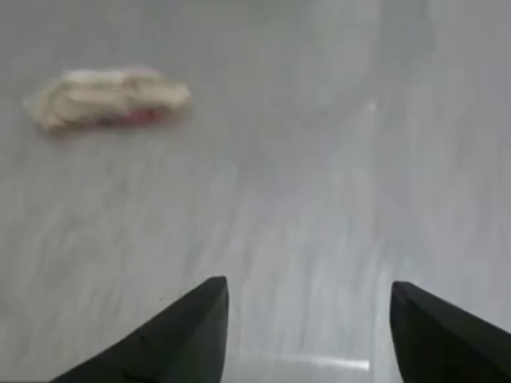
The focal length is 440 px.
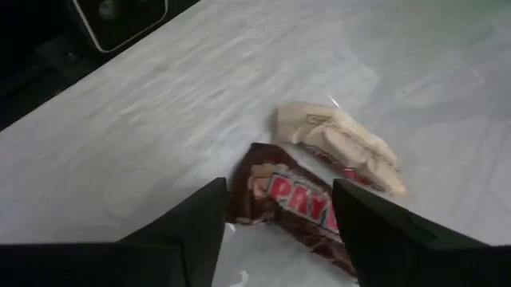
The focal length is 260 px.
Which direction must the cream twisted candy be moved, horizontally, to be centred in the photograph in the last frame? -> left
